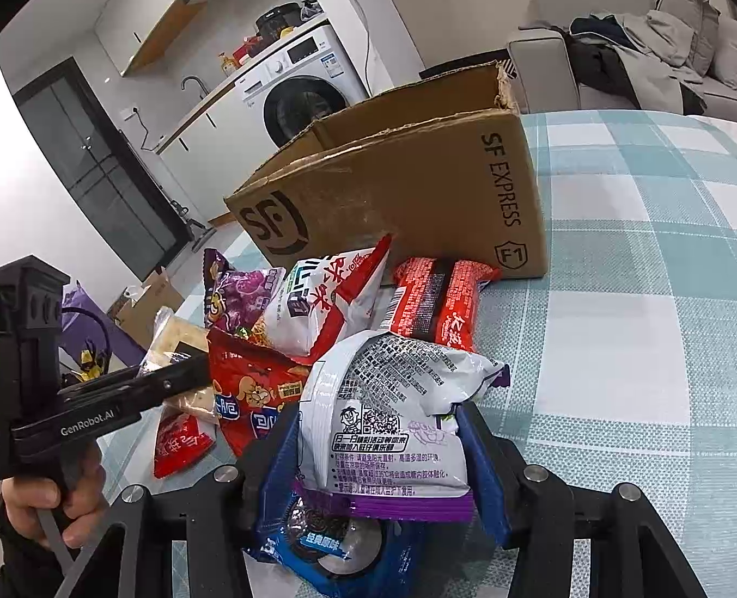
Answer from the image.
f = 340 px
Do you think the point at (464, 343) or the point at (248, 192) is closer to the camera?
point at (464, 343)
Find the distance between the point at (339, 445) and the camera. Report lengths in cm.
8.8
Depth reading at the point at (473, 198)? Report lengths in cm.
15.4
